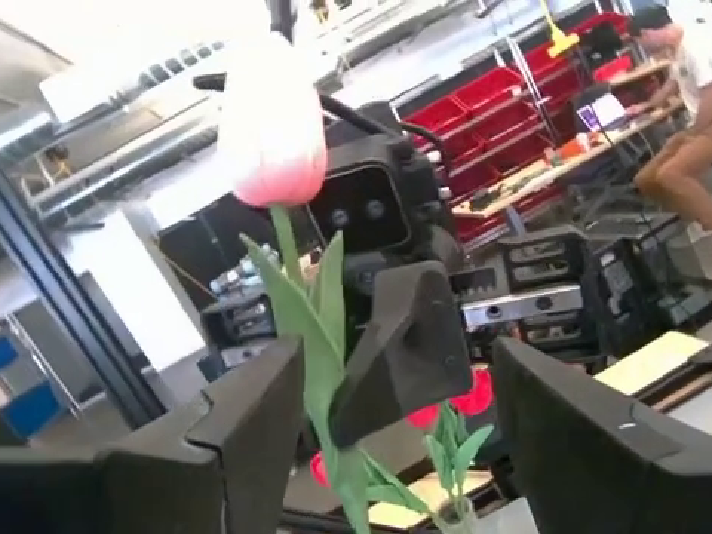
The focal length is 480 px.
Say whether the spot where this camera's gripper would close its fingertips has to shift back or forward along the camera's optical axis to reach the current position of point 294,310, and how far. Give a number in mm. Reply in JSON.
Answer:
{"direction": "forward", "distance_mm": 46}

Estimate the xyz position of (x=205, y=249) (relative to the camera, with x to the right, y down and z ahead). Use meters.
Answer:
(-1.288, -0.146, 4.106)

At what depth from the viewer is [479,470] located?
701mm

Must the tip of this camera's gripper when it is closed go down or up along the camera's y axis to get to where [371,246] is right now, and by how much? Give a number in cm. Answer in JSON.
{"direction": "up", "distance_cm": 2.8}

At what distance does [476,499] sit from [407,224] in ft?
1.962

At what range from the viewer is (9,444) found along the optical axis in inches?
98.09

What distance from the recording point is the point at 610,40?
371.7 centimetres

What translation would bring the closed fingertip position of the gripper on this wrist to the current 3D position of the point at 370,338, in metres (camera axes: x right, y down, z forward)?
(-0.006, 0.007, 0.064)

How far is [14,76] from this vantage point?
312.3cm

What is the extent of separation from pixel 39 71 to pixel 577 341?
4005mm

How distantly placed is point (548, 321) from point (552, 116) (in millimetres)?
3990

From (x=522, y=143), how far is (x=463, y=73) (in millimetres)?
785

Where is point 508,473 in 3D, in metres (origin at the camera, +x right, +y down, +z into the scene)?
(0.210, 0.286, 0.658)

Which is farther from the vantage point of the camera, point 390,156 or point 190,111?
point 190,111

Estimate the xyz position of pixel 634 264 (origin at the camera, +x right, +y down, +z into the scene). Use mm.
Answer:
(1216, -10, 2083)

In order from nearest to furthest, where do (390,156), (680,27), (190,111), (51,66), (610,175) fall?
(390,156) → (680,27) → (51,66) → (610,175) → (190,111)

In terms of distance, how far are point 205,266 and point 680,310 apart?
3386 millimetres

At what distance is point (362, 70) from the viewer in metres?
4.249

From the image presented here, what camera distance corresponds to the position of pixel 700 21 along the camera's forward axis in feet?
9.225

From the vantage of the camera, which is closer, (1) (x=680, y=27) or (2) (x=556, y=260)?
(2) (x=556, y=260)

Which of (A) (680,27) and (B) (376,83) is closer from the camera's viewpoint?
(A) (680,27)

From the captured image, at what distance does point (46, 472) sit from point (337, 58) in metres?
4.597

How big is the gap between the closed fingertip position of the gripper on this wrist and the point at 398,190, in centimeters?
11.7

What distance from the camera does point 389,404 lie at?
17.0cm

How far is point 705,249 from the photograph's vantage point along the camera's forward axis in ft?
8.781

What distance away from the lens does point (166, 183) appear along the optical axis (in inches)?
169.12

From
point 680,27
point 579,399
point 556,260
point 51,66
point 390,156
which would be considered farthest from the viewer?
point 51,66
